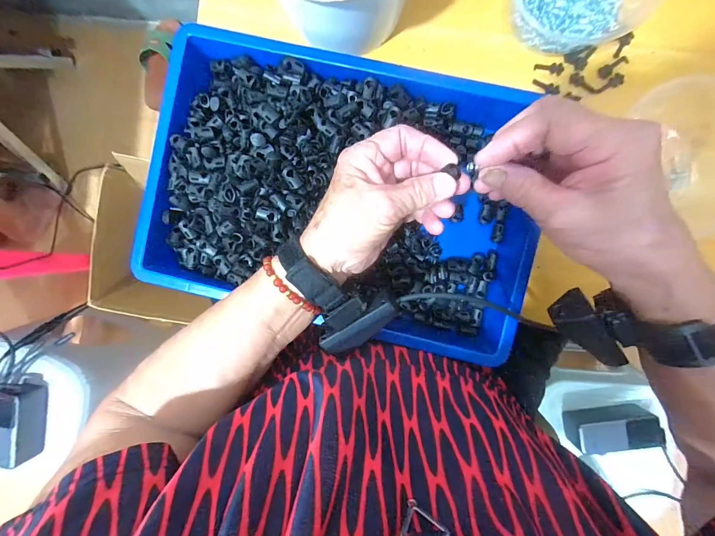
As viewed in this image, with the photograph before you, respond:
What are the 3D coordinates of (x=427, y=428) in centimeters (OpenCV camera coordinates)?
(5.1, 11.7, 23.4)

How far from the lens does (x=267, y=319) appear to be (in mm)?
257

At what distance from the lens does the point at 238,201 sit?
11.73 inches

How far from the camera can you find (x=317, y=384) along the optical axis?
23.4cm

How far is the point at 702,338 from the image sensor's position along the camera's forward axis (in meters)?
0.200

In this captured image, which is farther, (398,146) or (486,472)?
(398,146)

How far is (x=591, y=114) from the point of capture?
182 mm

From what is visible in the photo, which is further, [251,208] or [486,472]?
[251,208]

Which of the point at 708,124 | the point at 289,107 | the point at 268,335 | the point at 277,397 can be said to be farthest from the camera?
the point at 708,124

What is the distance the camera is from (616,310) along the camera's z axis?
24.0cm

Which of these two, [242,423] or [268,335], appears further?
[268,335]

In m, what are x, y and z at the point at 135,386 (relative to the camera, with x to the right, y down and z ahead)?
(-0.169, 0.091, 0.246)

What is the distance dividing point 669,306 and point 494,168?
0.441ft

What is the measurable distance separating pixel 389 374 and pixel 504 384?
18.4 cm

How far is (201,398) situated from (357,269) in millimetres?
159

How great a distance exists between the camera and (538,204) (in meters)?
0.204

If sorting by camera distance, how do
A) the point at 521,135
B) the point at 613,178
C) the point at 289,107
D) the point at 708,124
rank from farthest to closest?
the point at 708,124
the point at 289,107
the point at 521,135
the point at 613,178

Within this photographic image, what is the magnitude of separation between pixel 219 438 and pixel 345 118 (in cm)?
26.5

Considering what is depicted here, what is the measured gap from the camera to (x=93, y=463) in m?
0.191

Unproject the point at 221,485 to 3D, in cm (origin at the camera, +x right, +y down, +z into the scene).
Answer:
(-7.4, 11.9, 17.6)

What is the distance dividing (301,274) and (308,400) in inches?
3.48

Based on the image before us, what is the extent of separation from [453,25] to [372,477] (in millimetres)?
426

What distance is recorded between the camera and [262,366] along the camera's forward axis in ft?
0.909
